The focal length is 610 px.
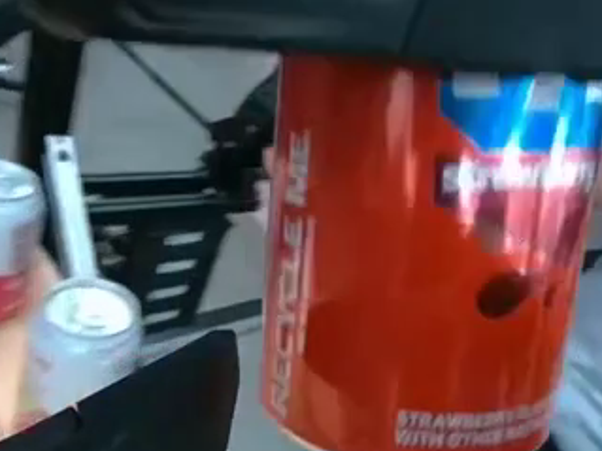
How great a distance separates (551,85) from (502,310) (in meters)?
0.038

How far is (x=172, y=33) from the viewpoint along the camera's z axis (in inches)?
3.42

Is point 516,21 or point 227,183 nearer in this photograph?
point 516,21

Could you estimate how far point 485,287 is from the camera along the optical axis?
10.0 cm

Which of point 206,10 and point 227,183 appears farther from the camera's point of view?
point 227,183

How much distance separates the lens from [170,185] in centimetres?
77.0

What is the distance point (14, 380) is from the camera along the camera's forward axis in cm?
48.5

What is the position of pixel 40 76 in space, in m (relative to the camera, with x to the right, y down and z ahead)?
(-0.225, -0.130, 0.568)

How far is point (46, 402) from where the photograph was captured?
16.22 inches

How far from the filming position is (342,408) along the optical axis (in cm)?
11.0

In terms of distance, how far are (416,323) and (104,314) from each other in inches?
13.22

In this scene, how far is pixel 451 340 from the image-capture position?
10.2 cm

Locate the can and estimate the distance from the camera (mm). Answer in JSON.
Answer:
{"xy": [423, 246], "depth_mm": 100}

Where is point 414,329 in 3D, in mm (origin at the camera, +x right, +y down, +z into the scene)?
(20, 18, 103)

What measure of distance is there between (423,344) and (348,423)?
21 millimetres

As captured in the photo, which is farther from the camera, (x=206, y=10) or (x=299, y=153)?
(x=299, y=153)

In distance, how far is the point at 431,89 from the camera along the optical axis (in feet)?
0.315
